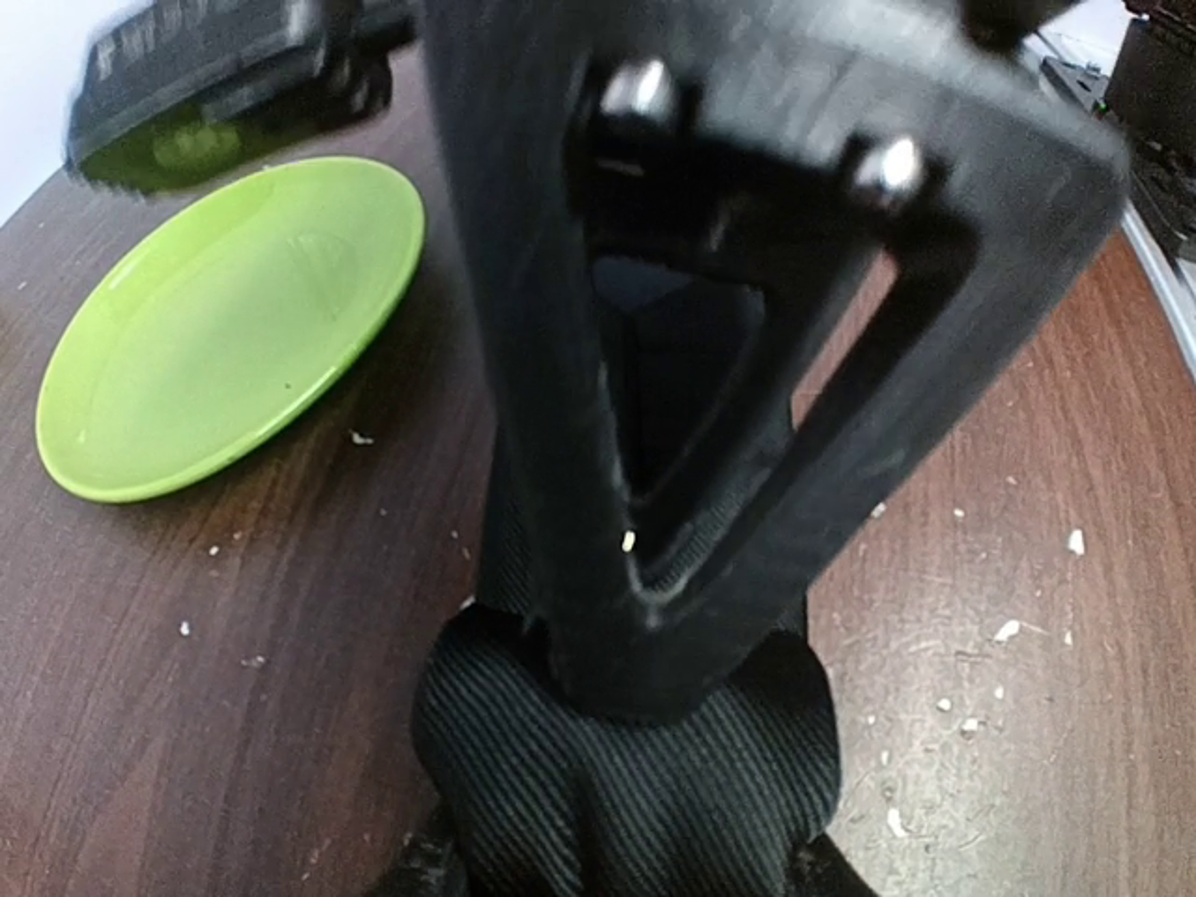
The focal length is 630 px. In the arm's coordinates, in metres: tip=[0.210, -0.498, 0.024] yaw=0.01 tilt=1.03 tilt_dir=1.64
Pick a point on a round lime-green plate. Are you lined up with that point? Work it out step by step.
Round lime-green plate: at (251, 299)
Going straight down, the gripper lands at: (620, 793)
Offset right in the image ≈ -0.128 m
Offset up in the image ≈ 0.142 m
Image right, in the arm's axes = (cos(yaw), sin(yaw)) = (cos(0.01), sin(0.01)) = (1.000, 0.010)
Image up, in the arm's axes = (-sin(yaw), cos(yaw)) = (-0.010, 1.000)
Move = offset right × image right + offset up × image up = -0.128 × (1.000, 0.010) + 0.142 × (-0.010, 1.000) = (-0.129, 0.141) m
Target = tip + move = (0.210, -0.498) + (-0.129, 0.141) = (0.081, -0.357) m
Length of the move = √((-0.129)² + 0.141²) = 0.191 m
Lined up (within 0.02 m)? 0.191 ≥ 0.02, so no
